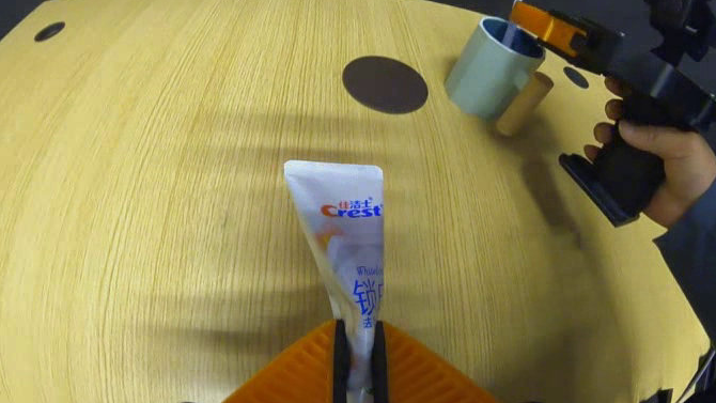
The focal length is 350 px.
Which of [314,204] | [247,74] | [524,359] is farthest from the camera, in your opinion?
[247,74]

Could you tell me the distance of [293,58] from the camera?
30.2 centimetres

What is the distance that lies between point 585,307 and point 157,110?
41.6 centimetres

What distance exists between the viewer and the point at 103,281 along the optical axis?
0.18 metres

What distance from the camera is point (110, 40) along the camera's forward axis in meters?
0.28

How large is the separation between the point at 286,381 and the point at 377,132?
0.23m

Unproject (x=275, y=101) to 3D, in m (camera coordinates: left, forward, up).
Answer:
(0.070, 0.272, 0.096)

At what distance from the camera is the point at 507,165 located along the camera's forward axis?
29.3cm

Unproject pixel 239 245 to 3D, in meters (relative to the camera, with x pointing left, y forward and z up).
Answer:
(0.077, 0.213, -0.033)

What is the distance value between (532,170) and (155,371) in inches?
14.06

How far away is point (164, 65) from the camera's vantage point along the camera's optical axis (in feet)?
0.89

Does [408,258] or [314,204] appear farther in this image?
[408,258]

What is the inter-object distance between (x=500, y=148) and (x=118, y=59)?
1.338 ft

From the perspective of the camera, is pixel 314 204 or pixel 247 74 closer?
pixel 314 204

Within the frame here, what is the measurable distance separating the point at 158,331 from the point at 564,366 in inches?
11.68

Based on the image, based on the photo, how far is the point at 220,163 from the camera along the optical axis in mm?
234

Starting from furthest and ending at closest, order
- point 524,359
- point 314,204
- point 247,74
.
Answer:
1. point 247,74
2. point 524,359
3. point 314,204

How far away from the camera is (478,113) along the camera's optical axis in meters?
0.31

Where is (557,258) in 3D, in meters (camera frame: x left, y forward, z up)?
(-0.171, 0.255, -0.058)

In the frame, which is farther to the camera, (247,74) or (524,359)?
(247,74)

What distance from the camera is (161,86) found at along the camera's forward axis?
260 millimetres

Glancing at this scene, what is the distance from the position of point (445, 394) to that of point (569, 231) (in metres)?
0.25

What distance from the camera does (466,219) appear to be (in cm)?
25.8
